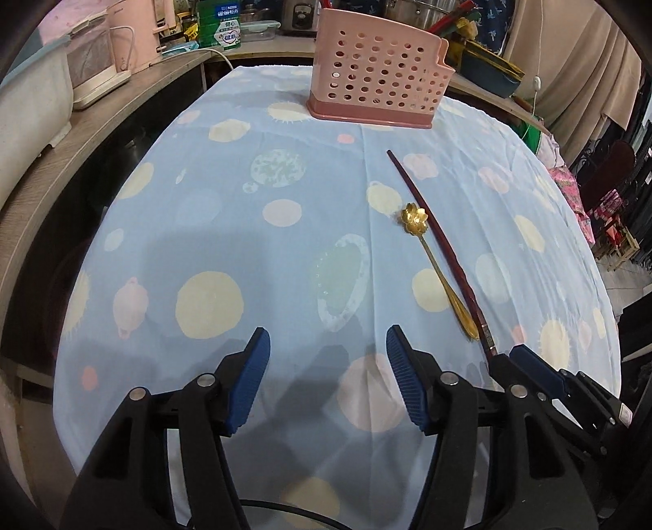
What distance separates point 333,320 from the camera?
5.99 inches

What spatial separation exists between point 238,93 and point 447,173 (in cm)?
31.3

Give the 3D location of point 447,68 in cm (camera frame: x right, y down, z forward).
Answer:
(15.8, -25.7, 22.4)

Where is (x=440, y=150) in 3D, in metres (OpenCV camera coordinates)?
(0.144, -0.145, 0.272)

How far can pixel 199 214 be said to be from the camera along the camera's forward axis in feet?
0.591

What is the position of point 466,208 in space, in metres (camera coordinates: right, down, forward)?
(0.142, -0.057, 0.222)

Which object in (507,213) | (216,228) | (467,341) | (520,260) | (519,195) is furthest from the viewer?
(519,195)

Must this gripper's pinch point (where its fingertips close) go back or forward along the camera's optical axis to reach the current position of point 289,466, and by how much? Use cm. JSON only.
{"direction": "back", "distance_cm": 2.6}

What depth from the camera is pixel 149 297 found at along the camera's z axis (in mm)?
141

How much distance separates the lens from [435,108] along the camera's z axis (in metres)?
0.288

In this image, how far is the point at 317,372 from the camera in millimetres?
135

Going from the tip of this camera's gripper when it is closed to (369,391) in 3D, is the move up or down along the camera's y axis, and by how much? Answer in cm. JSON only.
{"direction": "down", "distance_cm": 4.0}

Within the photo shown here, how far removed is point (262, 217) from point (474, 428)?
0.597ft

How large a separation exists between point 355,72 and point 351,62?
15 mm

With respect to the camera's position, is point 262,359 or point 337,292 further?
point 337,292

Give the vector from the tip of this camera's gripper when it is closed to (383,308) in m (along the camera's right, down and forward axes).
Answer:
(0.037, -0.006, 0.030)

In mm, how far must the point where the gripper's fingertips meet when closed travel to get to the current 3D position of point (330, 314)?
24

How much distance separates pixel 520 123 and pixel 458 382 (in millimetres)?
1064

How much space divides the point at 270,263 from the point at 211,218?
6.4 centimetres

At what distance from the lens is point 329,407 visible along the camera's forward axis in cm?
12.5

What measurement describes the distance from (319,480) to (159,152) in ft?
1.084

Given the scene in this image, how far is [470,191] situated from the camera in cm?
23.7

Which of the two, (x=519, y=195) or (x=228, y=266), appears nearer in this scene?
(x=228, y=266)

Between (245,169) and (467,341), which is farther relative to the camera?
(245,169)

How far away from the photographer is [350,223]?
192 mm

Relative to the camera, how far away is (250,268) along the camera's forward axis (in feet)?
0.533

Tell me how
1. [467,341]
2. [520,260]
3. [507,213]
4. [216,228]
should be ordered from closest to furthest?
[467,341]
[216,228]
[520,260]
[507,213]
